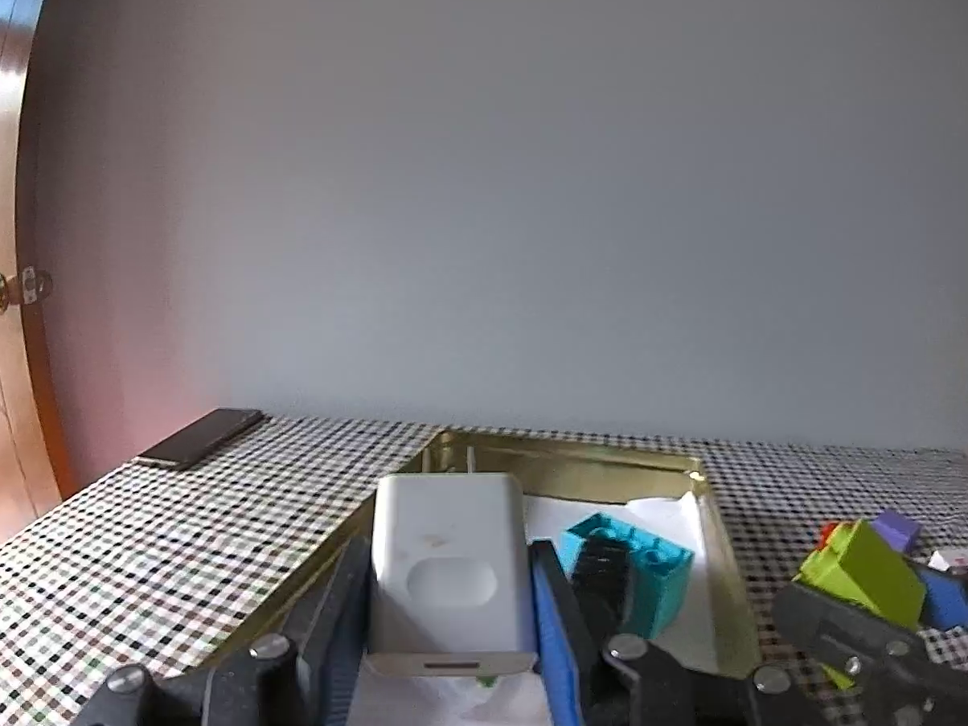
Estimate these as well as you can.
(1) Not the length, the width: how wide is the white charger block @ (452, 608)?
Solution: 3.4 cm
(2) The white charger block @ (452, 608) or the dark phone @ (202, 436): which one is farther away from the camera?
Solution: The dark phone
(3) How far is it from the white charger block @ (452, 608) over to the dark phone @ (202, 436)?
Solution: 45.6 cm
